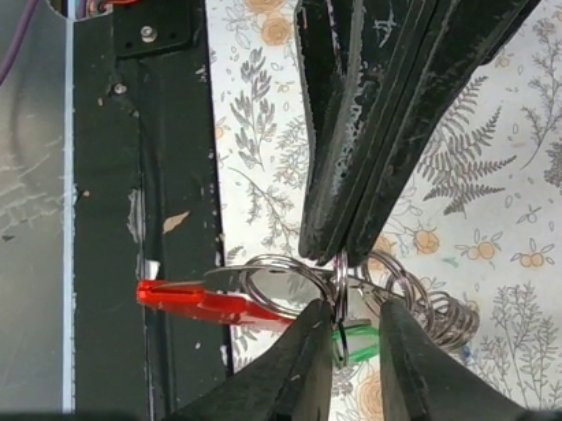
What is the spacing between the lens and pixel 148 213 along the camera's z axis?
1.617 feet

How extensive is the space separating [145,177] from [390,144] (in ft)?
1.318

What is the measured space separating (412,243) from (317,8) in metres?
0.295

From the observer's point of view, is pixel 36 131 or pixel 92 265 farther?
pixel 36 131

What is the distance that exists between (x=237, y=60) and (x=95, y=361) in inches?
10.63

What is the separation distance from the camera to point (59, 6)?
1.925 feet

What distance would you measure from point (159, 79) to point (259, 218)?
0.523 ft

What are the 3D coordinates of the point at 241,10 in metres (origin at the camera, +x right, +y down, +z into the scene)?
(-0.033, -0.176, 0.537)

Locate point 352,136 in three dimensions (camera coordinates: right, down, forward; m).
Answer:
(0.015, -0.016, 0.126)

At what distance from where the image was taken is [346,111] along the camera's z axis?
0.126 metres

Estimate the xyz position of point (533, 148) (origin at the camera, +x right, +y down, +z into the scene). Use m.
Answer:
(0.193, -0.048, 0.433)

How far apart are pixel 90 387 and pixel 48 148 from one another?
209mm

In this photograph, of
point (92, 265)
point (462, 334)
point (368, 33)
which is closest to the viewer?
point (368, 33)

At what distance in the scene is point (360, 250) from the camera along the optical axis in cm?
13.5

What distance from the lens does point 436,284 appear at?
16.55 inches

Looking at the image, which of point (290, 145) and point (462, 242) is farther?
point (290, 145)

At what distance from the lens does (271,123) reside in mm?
494

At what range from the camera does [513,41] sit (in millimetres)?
465

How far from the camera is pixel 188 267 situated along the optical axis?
0.471m

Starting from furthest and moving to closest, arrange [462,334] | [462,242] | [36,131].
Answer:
[36,131], [462,242], [462,334]

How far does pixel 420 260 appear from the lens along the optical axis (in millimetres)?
428

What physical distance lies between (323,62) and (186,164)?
351 mm

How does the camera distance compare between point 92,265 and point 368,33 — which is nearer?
point 368,33
